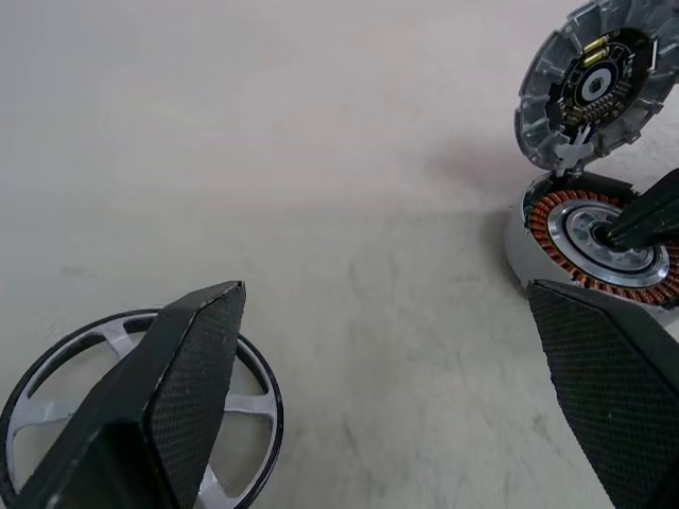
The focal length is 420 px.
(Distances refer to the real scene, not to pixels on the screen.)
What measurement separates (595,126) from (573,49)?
0.168ft

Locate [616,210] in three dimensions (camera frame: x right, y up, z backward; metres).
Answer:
(0.156, 0.027, -0.236)

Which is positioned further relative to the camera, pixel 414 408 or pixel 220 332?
pixel 414 408

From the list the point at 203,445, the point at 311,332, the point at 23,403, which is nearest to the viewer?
the point at 203,445

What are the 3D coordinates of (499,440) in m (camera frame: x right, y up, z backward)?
(0.063, -0.074, -0.168)

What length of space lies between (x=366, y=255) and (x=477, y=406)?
0.093 metres

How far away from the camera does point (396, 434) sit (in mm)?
167

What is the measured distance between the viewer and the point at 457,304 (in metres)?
0.212

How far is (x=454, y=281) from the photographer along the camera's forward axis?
0.221 meters

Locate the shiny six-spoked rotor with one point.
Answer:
[249,407]

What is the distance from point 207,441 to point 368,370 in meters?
0.115

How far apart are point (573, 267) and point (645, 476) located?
164 millimetres

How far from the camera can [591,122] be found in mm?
228

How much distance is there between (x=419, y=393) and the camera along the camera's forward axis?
17.9 centimetres

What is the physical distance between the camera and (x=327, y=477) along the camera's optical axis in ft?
0.505

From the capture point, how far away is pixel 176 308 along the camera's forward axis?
0.076m

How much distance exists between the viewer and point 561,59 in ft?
0.661
